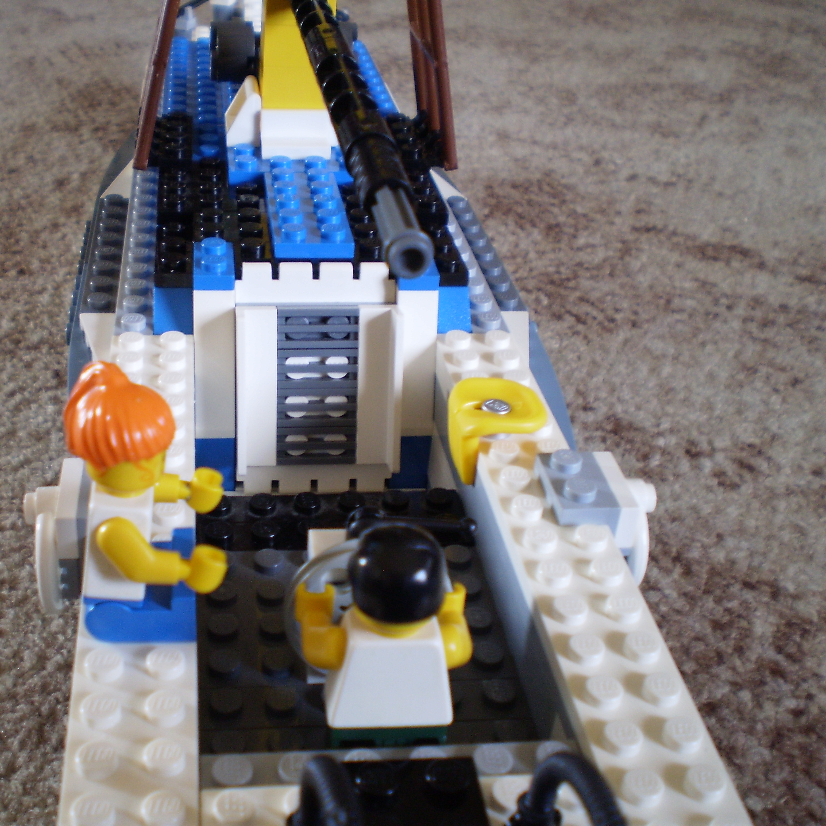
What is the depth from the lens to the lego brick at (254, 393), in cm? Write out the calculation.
Edge pixels: (245, 305), (245, 481)
True size parallel to the image plane ≈ 3.4 cm
Apparent size = 481 - 305 = 176 px
Focal length ≈ 1140 px
Depth = focal length * true size / apparent size = 1140 * 3.4 / 176 = 22.0 cm
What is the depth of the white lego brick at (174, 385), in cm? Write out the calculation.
Edge pixels: (178, 332), (181, 478)
True size parallel to the image plane ≈ 2.6 cm
Apparent size = sqrt((181 - 178)^2 + (478 - 332)^2) = 146 px
Depth = focal length * true size / apparent size = 1140 * 2.6 / 146 = 20.3 cm
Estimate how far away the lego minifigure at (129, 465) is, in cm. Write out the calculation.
Edge pixels: (102, 361), (170, 585)
True size parallel to the image plane ≈ 3.0 cm
Apparent size = sqrt((170 - 102)^2 + (585 - 361)^2) = 234 px
Depth = focal length * true size / apparent size = 1140 * 3.0 / 234 = 14.6 cm
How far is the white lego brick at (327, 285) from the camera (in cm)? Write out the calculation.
Edge pixels: (235, 284), (395, 283)
True size parallel to the image plane ≈ 3.1 cm
Apparent size = sqrt((395 - 235)^2 + (284 - 283)^2) = 160 px
Depth = focal length * true size / apparent size = 1140 * 3.1 / 160 = 22.1 cm
